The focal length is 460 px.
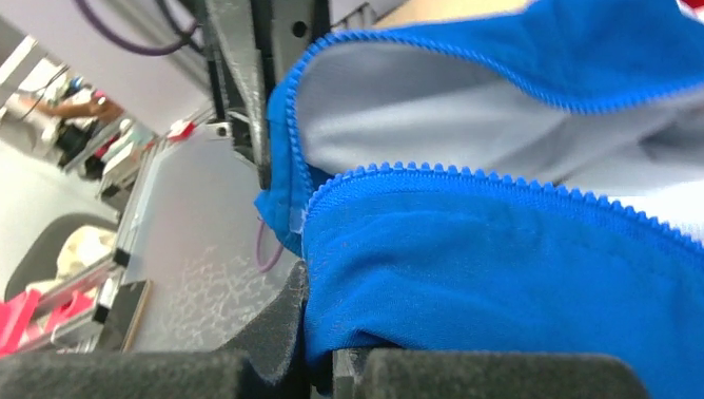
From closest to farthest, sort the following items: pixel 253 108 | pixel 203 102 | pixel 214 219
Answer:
pixel 253 108
pixel 214 219
pixel 203 102

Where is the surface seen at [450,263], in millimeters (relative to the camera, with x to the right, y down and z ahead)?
(21, 14, 100)

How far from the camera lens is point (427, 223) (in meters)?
0.105

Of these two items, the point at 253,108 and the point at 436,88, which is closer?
the point at 436,88

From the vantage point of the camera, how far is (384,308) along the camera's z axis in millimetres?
87

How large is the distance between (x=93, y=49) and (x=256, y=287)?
2.196ft

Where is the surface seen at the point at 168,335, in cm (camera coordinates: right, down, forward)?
(-23.4, 17.2, 56.0)

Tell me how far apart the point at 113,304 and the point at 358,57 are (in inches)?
25.75

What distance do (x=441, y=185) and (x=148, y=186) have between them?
0.886m

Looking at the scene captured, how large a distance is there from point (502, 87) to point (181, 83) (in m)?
0.832

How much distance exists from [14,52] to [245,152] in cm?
110.8

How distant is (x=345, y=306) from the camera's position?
91mm

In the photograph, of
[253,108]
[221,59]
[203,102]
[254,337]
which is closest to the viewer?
[254,337]

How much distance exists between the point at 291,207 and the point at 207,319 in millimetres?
412

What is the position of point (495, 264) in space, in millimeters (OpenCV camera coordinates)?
(31, 14, 102)

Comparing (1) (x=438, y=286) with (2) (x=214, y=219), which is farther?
(2) (x=214, y=219)

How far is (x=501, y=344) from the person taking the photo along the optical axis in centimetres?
8.9

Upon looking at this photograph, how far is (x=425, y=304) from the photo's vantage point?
0.089m

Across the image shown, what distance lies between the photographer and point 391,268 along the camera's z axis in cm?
9.8

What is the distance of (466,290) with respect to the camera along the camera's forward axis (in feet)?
0.316

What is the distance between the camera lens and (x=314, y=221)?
0.119m

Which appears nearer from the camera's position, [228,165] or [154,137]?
[228,165]

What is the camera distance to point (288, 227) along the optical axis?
0.176 m
